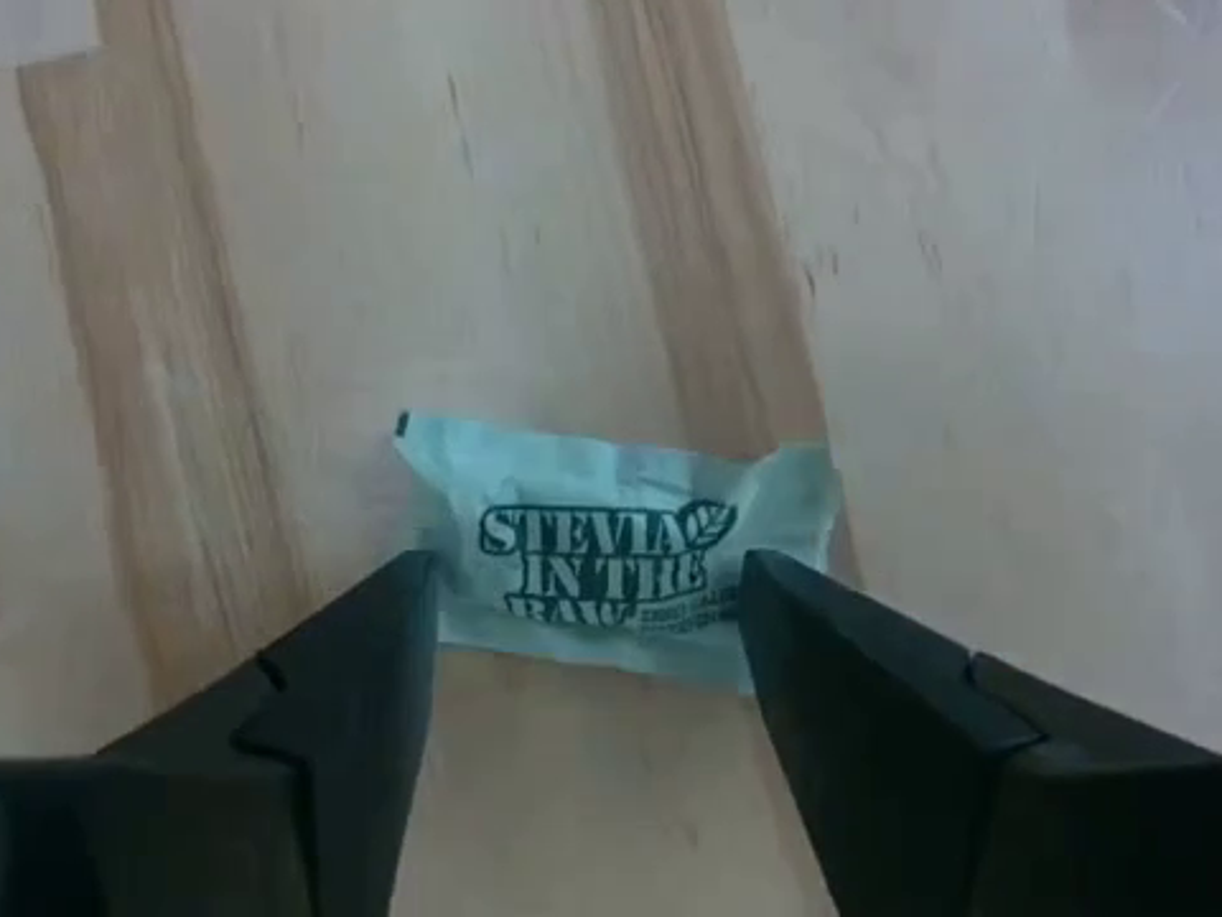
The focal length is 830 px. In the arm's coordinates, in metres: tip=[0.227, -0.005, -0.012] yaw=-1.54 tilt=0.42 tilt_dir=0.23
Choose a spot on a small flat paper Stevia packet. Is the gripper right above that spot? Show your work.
Small flat paper Stevia packet: at (617, 561)
Going straight down, the gripper lands at: (609, 595)
Offset right in the picture ≈ 0.001 m
Offset up in the picture ≈ 0.005 m
Picture right, in the arm's axes = (cos(yaw), sin(yaw)) = (cos(-1.54), sin(-1.54)) = (0.031, -1.000)
Picture up, in the arm's axes = (-sin(yaw), cos(yaw)) = (1.000, 0.031)
Move = offset right × picture right + offset up × picture up = 0.001 × (0.031, -1.000) + 0.005 × (1.000, 0.031) = (0.005, -0.001) m
Target = tip + move = (0.227, -0.005) + (0.005, -0.001) = (0.232, -0.006) m
Length of the move = √(0.005² + (-0.001)²) = 0.005 m
Lined up (within 0.02 m)? 0.005 < 0.02, so yes
